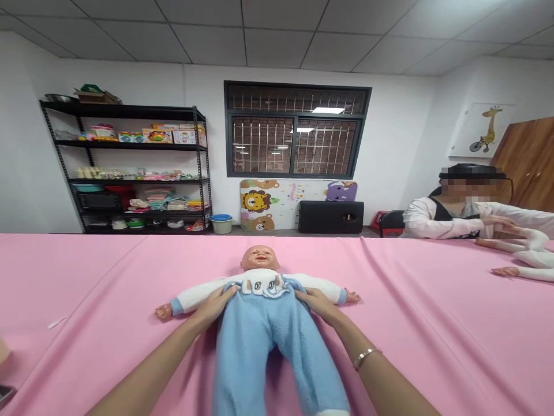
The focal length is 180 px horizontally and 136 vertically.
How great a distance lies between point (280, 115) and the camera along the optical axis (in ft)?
7.602

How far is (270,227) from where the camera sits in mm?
2524

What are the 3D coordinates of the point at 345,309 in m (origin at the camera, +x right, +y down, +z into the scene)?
(0.169, 0.336, 0.472)

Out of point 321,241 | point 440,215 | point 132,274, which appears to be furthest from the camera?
point 440,215

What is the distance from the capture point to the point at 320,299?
15.30 inches

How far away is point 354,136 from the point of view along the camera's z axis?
2.468m

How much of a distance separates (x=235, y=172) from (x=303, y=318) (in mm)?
2204

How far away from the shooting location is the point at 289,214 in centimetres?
247.7

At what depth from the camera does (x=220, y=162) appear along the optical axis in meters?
2.255

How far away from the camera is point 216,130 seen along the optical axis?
2.134 metres

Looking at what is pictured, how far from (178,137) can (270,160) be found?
134.4 cm

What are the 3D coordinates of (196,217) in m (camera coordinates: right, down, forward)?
(-1.027, 0.160, 2.288)

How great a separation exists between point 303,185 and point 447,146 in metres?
1.806

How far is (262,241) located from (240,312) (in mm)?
515

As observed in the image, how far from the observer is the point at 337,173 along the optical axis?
274.4 cm

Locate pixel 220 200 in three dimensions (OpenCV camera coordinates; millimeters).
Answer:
(-754, -135, 2429)

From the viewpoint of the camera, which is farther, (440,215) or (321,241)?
(440,215)

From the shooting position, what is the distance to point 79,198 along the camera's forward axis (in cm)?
221.5

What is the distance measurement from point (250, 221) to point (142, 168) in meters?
1.643

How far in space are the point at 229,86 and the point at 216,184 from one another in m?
1.423

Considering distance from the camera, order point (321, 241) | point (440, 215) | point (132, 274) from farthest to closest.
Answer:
point (440, 215)
point (321, 241)
point (132, 274)
